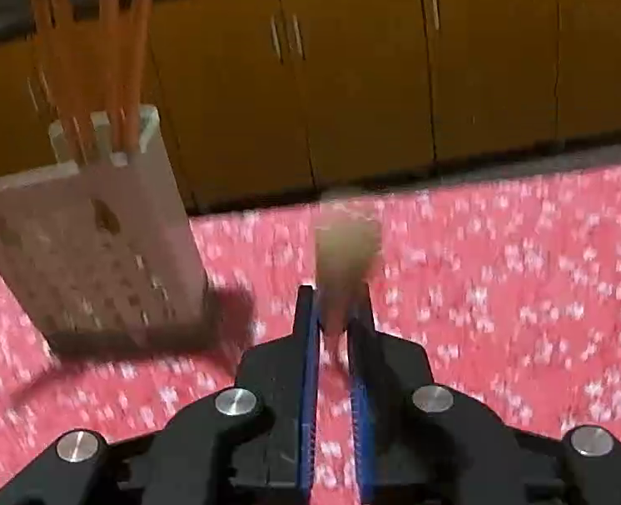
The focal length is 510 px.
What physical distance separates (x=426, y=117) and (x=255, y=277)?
3.898 feet

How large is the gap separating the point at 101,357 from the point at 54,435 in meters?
0.069

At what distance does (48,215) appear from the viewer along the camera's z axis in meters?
0.256

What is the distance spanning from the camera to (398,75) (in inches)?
52.92

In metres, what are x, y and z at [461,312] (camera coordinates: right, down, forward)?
(0.094, 0.039, 0.312)

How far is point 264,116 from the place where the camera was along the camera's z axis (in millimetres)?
1407

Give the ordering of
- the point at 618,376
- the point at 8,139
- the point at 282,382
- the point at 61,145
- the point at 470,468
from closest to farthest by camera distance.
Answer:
the point at 470,468 → the point at 282,382 → the point at 618,376 → the point at 61,145 → the point at 8,139

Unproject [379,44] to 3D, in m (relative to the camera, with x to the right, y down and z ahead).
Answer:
(0.183, -0.552, 1.287)

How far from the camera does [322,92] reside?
1.368 metres

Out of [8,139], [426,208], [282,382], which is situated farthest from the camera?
[8,139]

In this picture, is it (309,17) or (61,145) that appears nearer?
(61,145)

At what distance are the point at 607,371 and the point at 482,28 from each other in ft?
4.127

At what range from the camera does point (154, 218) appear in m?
0.263

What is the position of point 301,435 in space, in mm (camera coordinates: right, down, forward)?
(-2, 30, 80)

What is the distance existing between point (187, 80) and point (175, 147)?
0.702 ft

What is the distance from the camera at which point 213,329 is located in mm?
335

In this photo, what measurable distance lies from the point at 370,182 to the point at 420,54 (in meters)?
0.426

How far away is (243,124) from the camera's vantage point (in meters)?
1.421

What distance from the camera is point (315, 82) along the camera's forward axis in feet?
4.423

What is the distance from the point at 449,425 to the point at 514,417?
19.7 centimetres

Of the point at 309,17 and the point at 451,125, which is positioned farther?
the point at 451,125

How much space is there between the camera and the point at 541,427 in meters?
0.235

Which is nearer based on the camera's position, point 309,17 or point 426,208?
point 426,208
